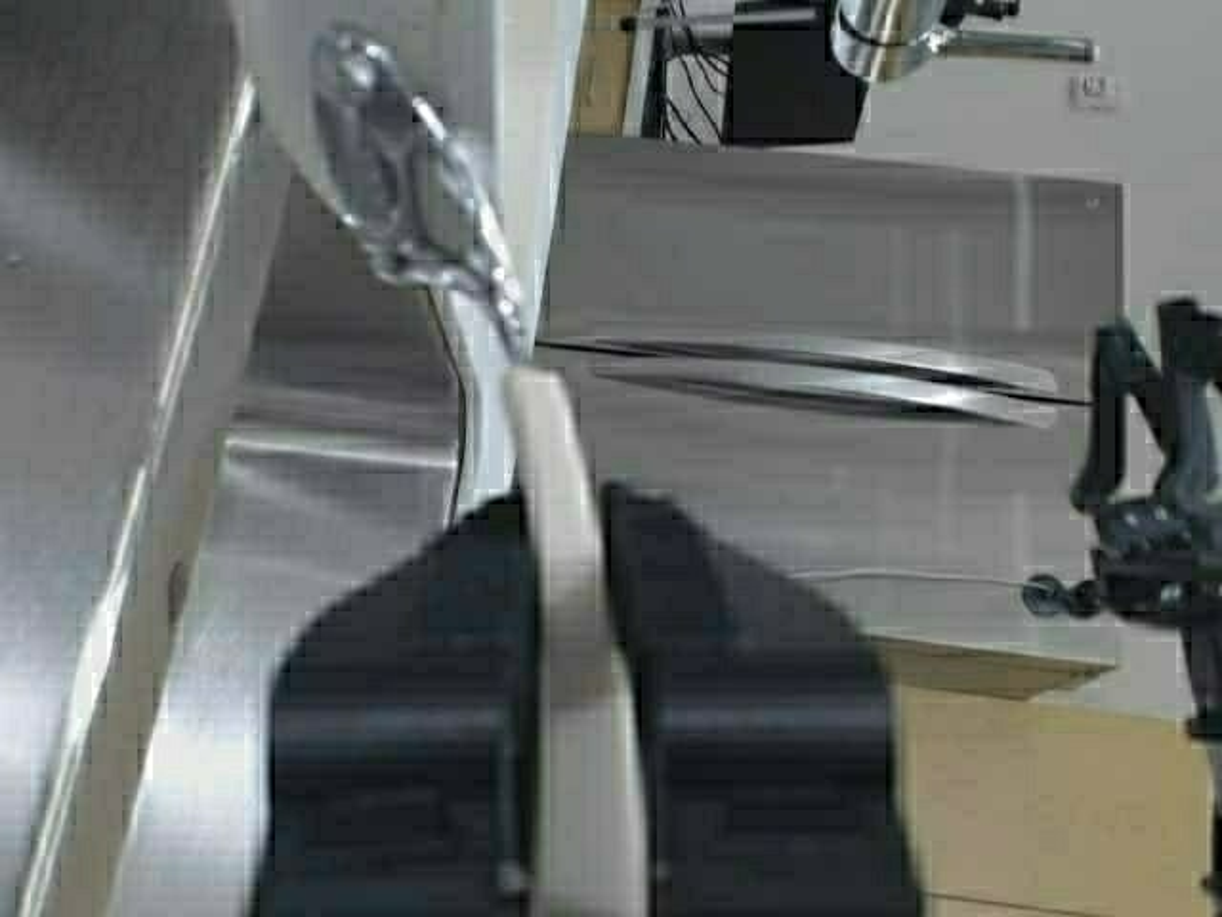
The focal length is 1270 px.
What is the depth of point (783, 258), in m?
2.14
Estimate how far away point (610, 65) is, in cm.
243.9
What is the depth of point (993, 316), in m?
2.11
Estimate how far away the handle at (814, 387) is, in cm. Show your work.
Actual size: about 74.6 cm
Endpoints: (594, 367), (1055, 409)
Apparent size = sqrt((1055 - 594)^2 + (409 - 367)^2) = 463 px
Depth = focal length * actual size / apparent size = 1270 * 74.6 / 463 = 204.6 cm
